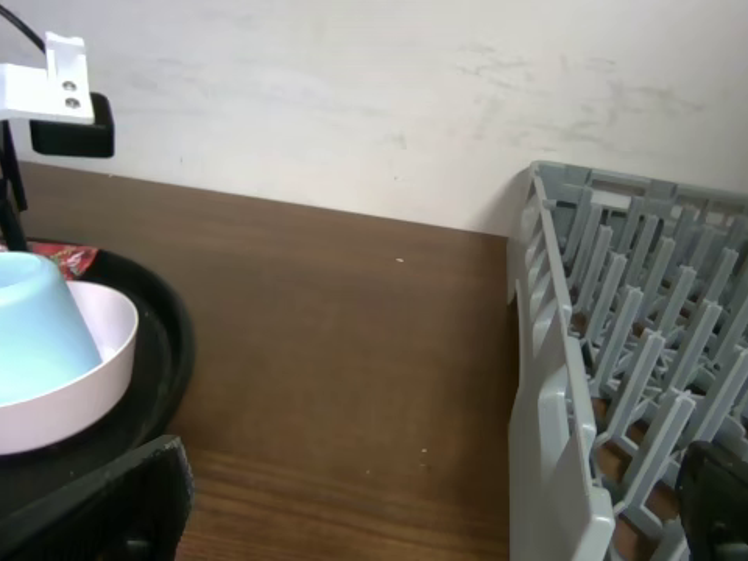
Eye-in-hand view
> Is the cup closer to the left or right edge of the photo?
left
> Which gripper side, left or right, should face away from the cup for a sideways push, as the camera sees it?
right
